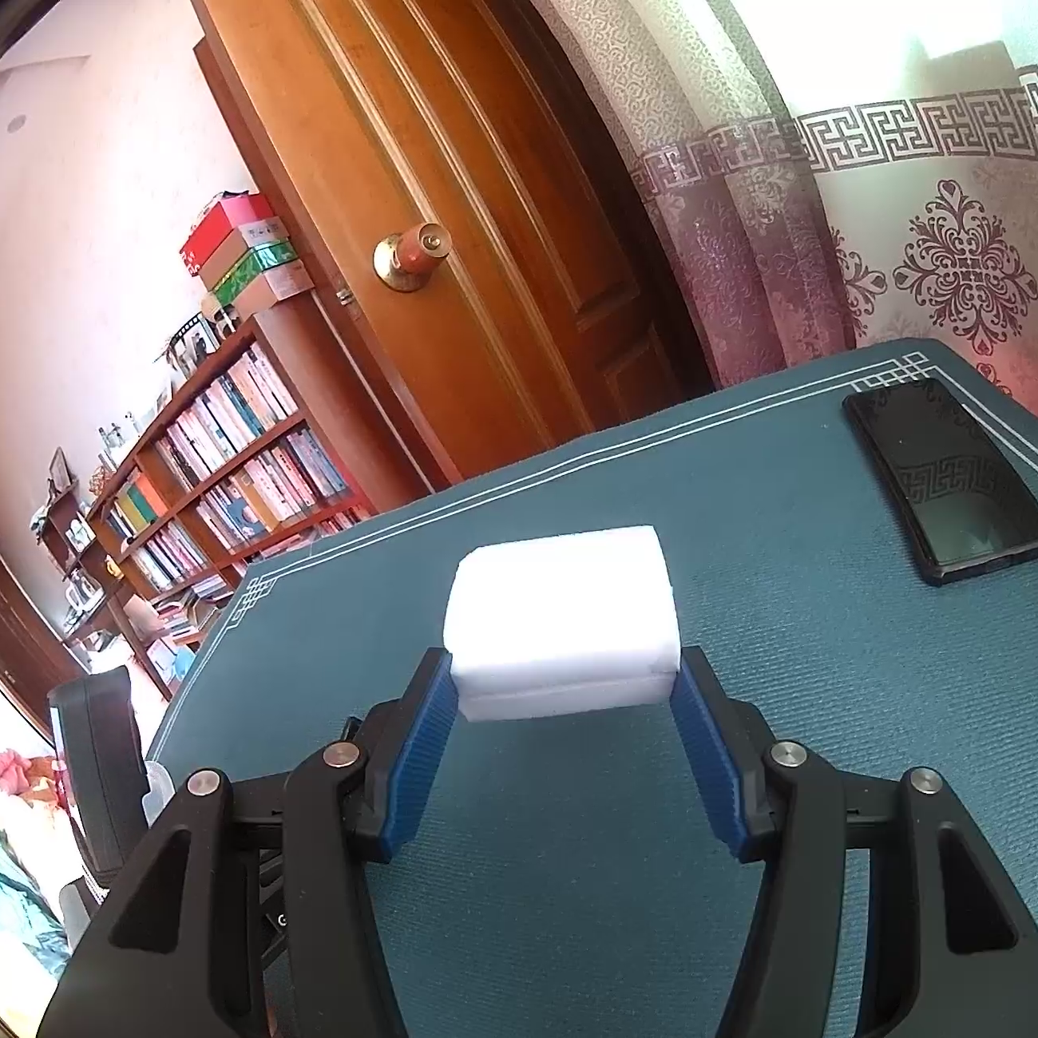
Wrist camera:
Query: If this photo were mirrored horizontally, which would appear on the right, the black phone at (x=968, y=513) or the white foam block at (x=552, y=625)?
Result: the white foam block
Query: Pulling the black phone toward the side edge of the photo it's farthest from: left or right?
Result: left
